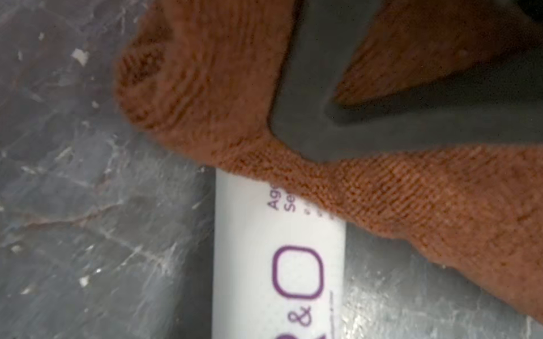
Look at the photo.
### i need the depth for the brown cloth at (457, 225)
I'd estimate 8.9 centimetres.

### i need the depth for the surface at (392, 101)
I'd estimate 7.2 centimetres.

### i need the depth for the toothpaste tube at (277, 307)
I'd estimate 7.9 centimetres.

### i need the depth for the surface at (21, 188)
I'd estimate 9.6 centimetres.

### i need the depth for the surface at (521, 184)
I'd estimate 7.8 centimetres.

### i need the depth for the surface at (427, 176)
I'd estimate 8.4 centimetres.

